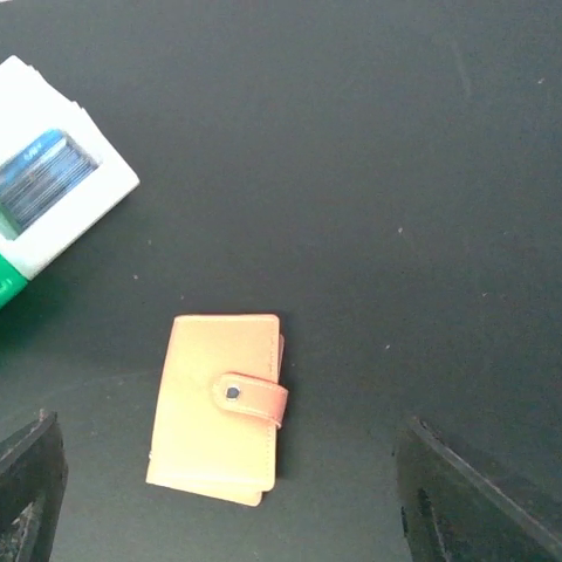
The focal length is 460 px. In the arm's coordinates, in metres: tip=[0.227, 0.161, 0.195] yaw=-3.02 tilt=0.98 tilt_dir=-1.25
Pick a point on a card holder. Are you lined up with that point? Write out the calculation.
Card holder: pixel (223, 398)
Going straight down, the gripper lands at: (325, 498)
Gap right in the image ≈ -0.053 m
Gap up in the image ≈ 0.055 m
Image right, in the arm's axes = (cos(yaw), sin(yaw)) = (cos(-3.02), sin(-3.02)) = (-0.993, -0.121)
Image up, in the arm's axes = (-sin(yaw), cos(yaw)) = (0.121, -0.993)
Move = gap right × image right + gap up × image up = -0.053 × (-0.993, -0.121) + 0.055 × (0.121, -0.993) = (0.059, -0.048) m
Target = tip + move = (0.227, 0.161) + (0.059, -0.048) = (0.286, 0.113) m
Distance to move = √(0.059² + (-0.048)²) = 0.076 m
Lined up (within 0.02 m)? 0.076 ≥ 0.02, so no
